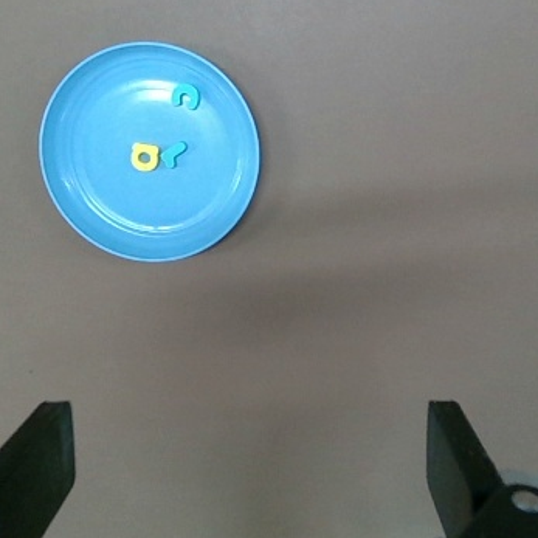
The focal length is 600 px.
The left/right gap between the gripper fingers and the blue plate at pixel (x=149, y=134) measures twelve centimetres left.
